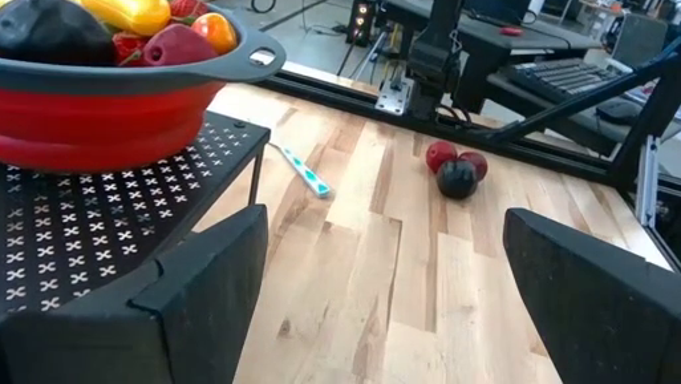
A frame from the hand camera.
Must the dark fruit seen at (458, 173) go left or right to be in the horizontal centre of the picture?
1) left
2) right
1) left
Looking across the image horizontally, which side of the small red round fruit seen at (441, 153) are the gripper fingers on?
1) right
2) left
2) left
Look at the dark fruit seen at (458, 173): is the light blue handle seen at (313, 182) to its left or its right in the photo?
1) right
2) left
2) left
